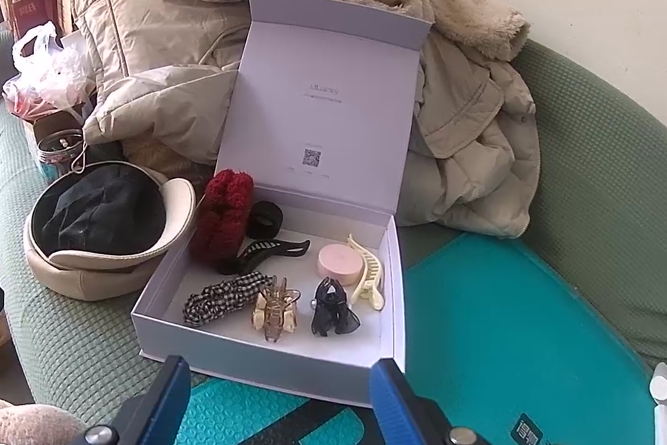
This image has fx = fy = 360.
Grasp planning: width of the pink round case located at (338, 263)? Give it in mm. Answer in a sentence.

The true width of the pink round case located at (338, 263) is 56 millimeters.

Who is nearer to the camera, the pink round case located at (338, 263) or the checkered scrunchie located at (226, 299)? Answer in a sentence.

Looking at the pink round case located at (338, 263) and the checkered scrunchie located at (226, 299), the camera sits closer to the checkered scrunchie.

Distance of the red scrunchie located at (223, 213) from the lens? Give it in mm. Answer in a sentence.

In this image, the depth of the red scrunchie located at (223, 213) is roughly 384 millimeters.

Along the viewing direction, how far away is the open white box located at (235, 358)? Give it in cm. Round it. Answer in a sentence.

Seen from the camera, the open white box located at (235, 358) lies at a depth of 28 centimeters.

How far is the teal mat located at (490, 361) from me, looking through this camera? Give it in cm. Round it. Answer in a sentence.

The distance from the camera to the teal mat located at (490, 361) is 35 centimeters.

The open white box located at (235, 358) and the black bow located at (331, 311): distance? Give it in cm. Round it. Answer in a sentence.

The distance of the open white box located at (235, 358) from the black bow located at (331, 311) is about 11 centimeters.

